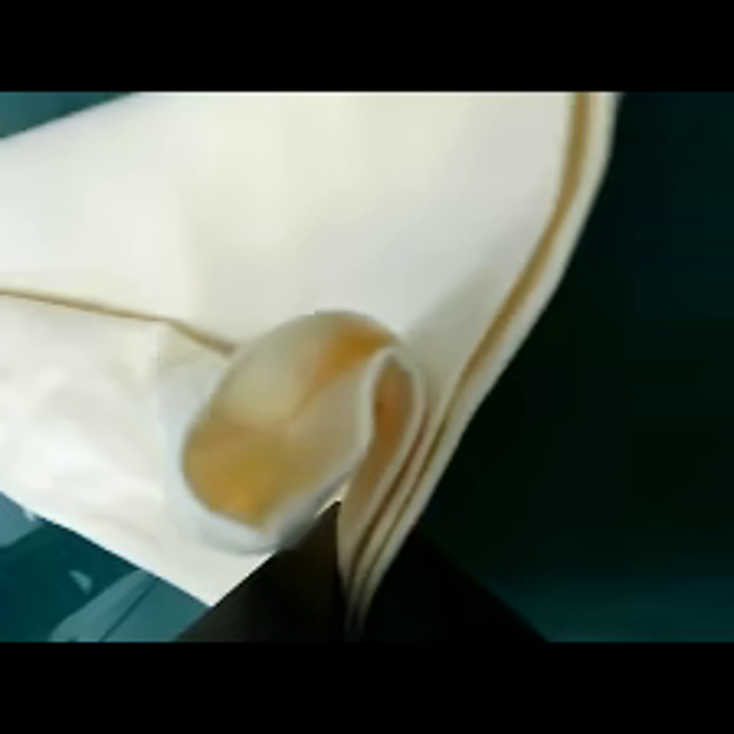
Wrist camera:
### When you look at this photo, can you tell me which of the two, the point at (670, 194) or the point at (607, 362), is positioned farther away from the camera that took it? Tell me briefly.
Farther: the point at (607, 362)

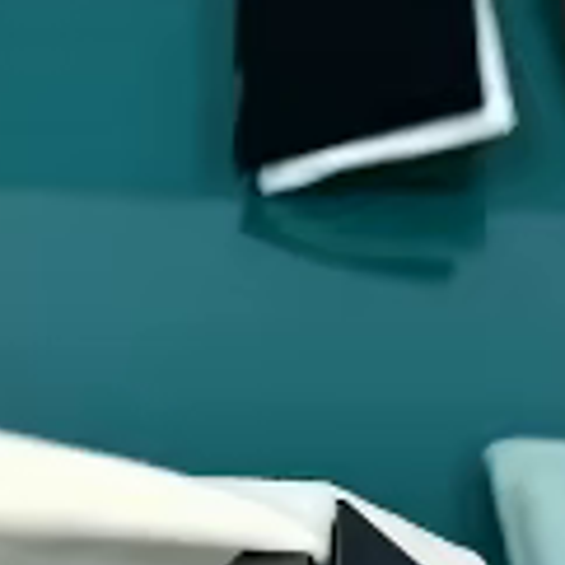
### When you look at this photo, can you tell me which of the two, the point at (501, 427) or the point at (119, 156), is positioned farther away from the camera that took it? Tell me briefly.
Farther: the point at (119, 156)

